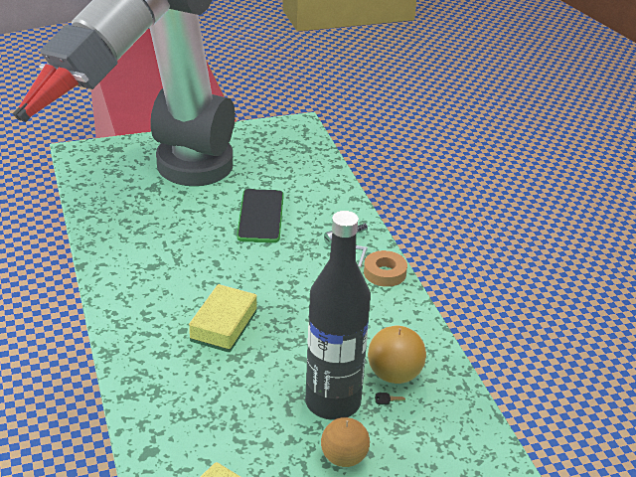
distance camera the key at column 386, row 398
The camera is 1.36 metres from the key at column 386, row 398.
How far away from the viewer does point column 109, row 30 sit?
About 1.28 metres from the camera.
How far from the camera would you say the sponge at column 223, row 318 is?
Depth: 1.43 metres.
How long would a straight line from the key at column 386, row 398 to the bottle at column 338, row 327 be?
I'd say 0.18 metres.
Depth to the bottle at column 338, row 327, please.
Roughly 1.23 metres from the viewpoint.
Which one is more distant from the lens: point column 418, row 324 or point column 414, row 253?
Probably point column 414, row 253.
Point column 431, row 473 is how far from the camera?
Estimated at 1.26 metres.
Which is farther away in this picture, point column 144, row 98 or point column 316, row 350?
Point column 144, row 98 sits farther back.
